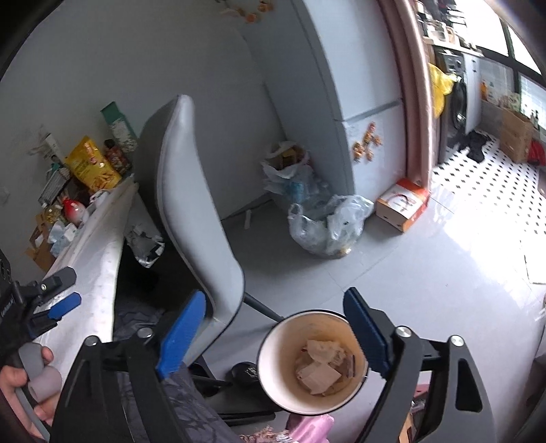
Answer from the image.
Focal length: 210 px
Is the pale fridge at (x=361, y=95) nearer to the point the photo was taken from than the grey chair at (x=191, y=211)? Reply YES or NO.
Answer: NO
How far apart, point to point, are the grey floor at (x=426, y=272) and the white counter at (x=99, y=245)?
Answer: 114.4 centimeters
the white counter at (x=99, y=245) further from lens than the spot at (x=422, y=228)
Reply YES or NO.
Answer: NO
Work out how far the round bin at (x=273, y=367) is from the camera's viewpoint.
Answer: 43.3 centimeters
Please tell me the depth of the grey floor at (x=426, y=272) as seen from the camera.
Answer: 74.1 centimeters
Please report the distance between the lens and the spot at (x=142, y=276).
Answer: 58.8 centimeters
